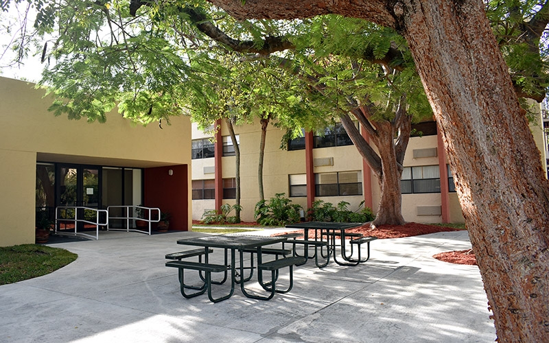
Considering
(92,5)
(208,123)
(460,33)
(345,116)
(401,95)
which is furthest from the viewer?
(208,123)

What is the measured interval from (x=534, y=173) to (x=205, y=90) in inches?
277

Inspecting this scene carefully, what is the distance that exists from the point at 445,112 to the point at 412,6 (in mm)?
732

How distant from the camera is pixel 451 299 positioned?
5621mm

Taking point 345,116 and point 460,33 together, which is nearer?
point 460,33

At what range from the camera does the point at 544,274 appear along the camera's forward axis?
90.7 inches

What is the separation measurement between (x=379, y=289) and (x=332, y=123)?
7.61 m

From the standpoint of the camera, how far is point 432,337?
4.13 metres

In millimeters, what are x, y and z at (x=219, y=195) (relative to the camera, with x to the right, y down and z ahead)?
(-3498, 1518, 25906)

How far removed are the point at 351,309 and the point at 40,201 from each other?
13274mm

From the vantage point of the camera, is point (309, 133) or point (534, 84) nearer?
point (534, 84)

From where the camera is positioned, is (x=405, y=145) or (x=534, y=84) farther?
(x=405, y=145)

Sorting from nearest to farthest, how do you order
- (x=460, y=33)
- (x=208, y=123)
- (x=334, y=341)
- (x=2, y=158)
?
1. (x=460, y=33)
2. (x=334, y=341)
3. (x=2, y=158)
4. (x=208, y=123)

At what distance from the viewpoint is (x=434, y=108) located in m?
2.68

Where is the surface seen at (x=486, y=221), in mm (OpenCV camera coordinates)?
(1261, 295, 2398)

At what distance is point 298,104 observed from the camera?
11328mm

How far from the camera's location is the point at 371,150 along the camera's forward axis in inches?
639

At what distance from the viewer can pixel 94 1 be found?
22.7ft

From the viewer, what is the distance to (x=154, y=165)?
17.6 metres

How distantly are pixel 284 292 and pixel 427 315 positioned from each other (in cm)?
204

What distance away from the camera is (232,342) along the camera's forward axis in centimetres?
401

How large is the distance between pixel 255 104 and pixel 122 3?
5655 millimetres

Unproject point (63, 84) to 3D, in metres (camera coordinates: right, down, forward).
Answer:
(-3.77, -1.56, 7.21)
